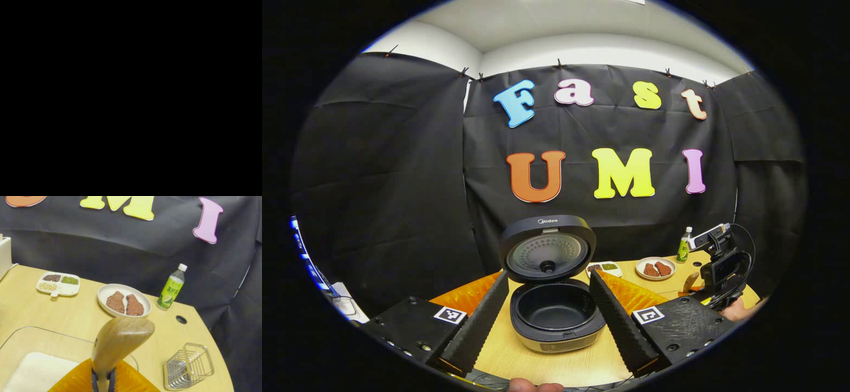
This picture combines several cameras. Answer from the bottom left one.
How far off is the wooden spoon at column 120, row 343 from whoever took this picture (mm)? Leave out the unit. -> 89
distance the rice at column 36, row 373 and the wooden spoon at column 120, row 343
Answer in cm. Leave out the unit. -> 21.8
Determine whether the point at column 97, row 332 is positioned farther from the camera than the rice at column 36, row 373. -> yes
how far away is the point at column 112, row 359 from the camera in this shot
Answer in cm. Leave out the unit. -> 9.8
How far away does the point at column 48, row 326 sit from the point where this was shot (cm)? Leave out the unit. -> 32.5
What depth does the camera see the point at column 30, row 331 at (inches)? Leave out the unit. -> 11.2
